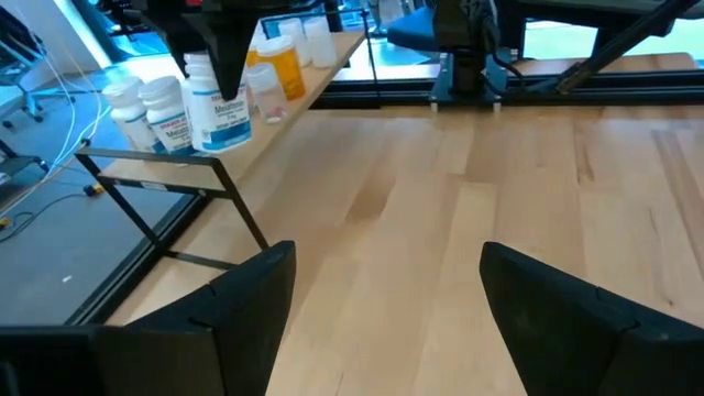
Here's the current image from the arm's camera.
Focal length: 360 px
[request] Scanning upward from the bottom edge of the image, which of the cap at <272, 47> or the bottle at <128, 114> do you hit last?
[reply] the cap
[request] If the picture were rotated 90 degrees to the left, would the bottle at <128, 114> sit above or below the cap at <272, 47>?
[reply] below
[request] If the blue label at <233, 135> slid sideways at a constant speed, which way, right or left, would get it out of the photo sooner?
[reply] left
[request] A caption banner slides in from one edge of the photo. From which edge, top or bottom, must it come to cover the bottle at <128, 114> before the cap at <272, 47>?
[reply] bottom
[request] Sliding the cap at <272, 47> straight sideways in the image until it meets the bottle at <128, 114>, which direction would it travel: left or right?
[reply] left
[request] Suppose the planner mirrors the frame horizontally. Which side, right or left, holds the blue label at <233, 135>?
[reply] right
